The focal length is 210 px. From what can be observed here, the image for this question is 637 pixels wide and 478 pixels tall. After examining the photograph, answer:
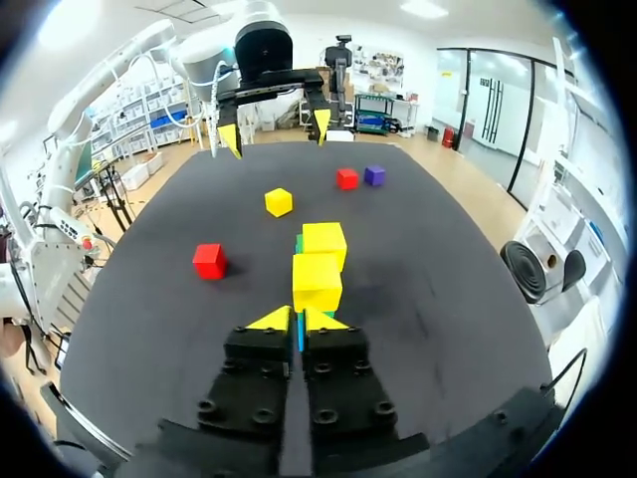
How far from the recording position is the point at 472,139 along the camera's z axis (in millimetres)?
2875

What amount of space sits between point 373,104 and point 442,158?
173.1 centimetres

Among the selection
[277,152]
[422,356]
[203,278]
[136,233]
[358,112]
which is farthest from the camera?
[358,112]

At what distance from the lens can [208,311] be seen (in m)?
0.200

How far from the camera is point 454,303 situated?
7.68 inches

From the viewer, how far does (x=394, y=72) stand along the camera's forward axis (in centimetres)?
325.9

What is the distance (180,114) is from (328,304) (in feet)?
15.570

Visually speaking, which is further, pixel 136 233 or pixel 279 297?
pixel 136 233

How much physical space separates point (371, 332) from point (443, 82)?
5.433 m

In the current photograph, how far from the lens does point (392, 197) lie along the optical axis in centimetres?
36.8

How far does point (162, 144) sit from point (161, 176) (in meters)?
2.080

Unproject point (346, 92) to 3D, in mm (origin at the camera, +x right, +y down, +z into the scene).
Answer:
(748, -2461, 3073)

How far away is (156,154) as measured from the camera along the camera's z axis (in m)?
2.571

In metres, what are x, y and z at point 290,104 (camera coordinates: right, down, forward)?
(-0.278, -2.481, 3.557)

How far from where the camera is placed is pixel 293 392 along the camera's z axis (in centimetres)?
13.9

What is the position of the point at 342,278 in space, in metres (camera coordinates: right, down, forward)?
(0.044, 0.054, 0.236)

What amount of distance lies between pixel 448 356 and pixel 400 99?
4.848 m

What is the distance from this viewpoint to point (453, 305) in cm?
19.3

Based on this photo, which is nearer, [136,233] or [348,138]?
[136,233]

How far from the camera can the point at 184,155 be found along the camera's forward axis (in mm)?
2941

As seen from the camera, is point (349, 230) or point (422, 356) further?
point (349, 230)

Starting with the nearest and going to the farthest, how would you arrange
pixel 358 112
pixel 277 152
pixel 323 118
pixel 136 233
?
1. pixel 323 118
2. pixel 136 233
3. pixel 277 152
4. pixel 358 112

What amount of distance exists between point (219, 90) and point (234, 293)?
1.222 ft
